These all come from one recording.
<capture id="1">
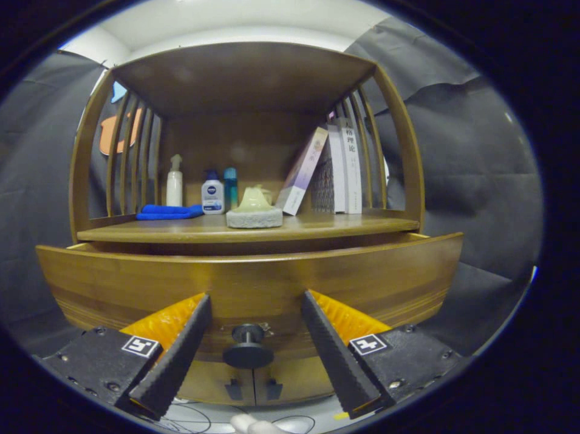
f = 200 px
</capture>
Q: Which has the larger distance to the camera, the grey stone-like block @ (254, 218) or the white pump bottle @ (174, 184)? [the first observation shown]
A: The white pump bottle.
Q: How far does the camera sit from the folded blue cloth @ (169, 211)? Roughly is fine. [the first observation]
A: Approximately 0.37 m.
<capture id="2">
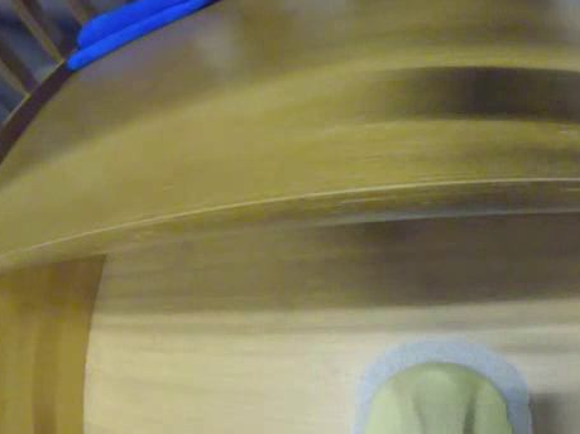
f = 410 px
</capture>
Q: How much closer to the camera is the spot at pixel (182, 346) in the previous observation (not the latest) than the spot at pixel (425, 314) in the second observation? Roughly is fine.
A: 0.11 m.
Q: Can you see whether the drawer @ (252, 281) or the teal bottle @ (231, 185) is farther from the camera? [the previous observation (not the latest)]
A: The teal bottle.
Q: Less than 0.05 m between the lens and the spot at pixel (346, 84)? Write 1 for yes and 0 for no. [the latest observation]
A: 0
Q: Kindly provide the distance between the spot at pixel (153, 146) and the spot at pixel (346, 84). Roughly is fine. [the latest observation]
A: Approximately 0.07 m.
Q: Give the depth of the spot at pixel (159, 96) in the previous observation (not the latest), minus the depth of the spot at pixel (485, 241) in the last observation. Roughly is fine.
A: 0.14 m.
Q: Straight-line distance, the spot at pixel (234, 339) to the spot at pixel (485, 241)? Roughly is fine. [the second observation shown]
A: Approximately 0.14 m.
